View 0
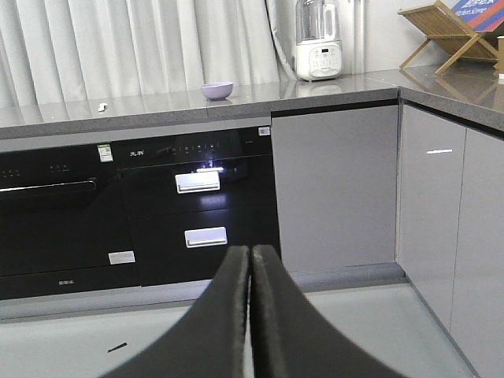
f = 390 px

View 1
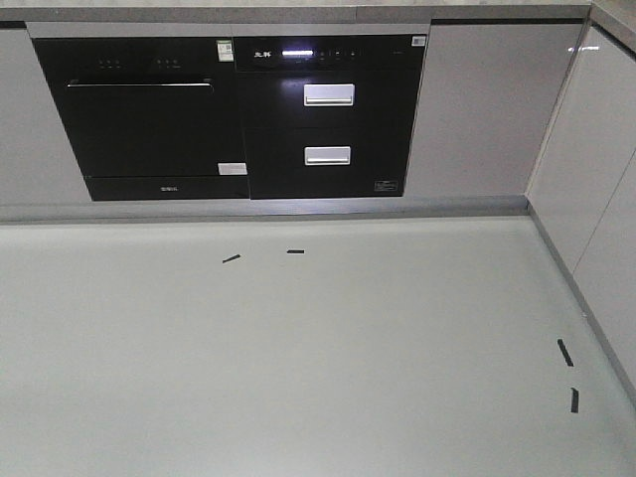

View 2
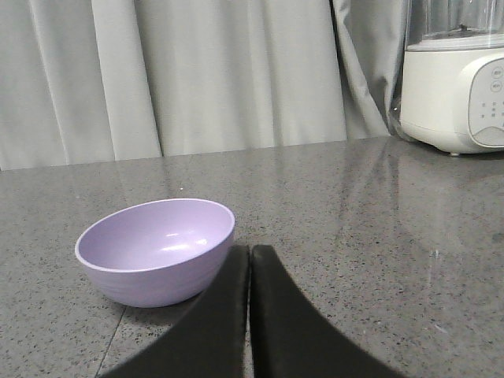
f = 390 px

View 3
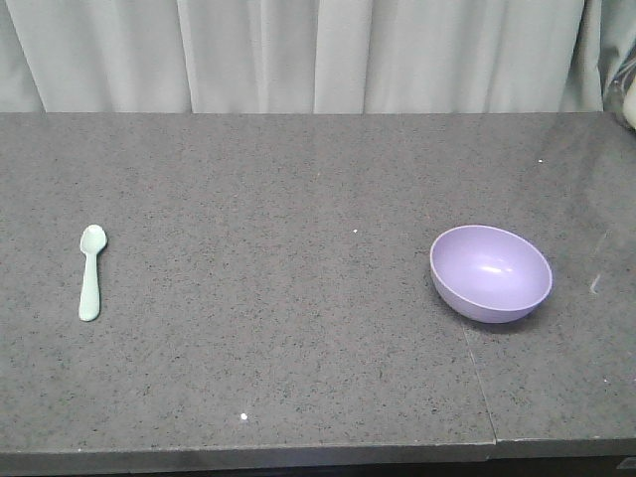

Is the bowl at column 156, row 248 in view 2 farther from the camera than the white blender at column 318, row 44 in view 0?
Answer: No
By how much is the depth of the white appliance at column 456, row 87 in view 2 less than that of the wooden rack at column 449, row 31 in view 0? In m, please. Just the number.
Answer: 0.94
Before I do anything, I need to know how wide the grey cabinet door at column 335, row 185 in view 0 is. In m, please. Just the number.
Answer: 0.45
